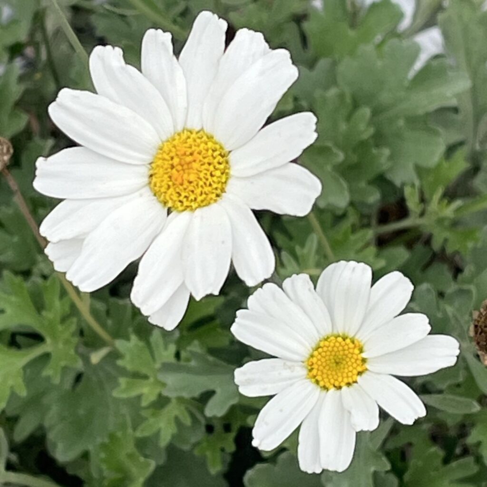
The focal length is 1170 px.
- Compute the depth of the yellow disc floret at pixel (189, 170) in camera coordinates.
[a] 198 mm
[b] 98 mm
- [a] 198 mm
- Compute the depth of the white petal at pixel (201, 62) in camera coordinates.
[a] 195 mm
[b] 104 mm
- [a] 195 mm
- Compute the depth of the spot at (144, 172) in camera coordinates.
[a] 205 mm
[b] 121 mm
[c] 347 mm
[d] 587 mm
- [a] 205 mm
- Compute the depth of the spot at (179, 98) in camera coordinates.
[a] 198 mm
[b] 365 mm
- [a] 198 mm
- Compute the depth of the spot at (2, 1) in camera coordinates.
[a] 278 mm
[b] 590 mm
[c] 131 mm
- [a] 278 mm
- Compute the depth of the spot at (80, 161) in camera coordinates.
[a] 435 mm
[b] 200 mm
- [b] 200 mm
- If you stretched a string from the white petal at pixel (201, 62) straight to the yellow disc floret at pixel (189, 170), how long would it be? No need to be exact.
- 18 mm
